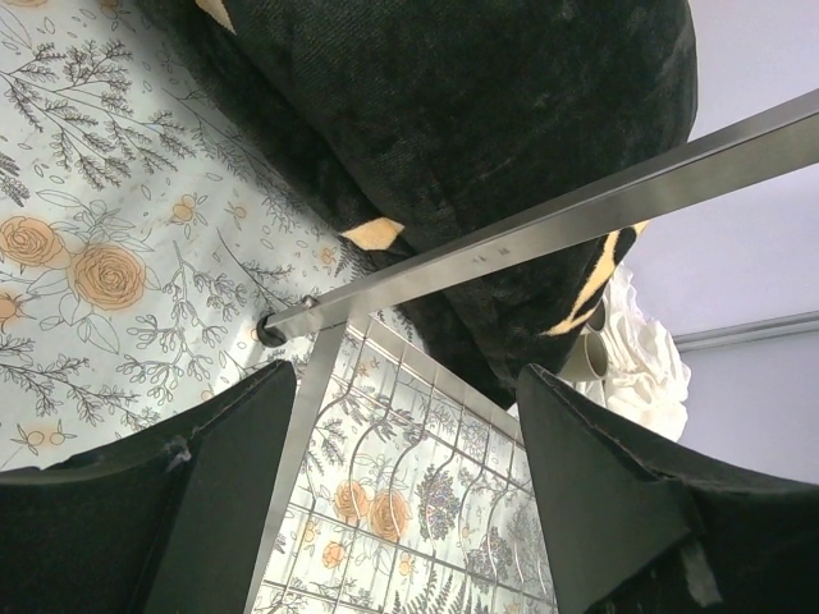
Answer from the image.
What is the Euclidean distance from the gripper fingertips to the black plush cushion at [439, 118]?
My estimate: 0.200 metres.
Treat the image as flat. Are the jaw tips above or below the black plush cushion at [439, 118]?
The jaw tips appear below the black plush cushion at [439, 118] in the image.
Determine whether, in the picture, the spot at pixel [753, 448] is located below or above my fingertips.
The spot at pixel [753, 448] appears below the fingertips in the picture.
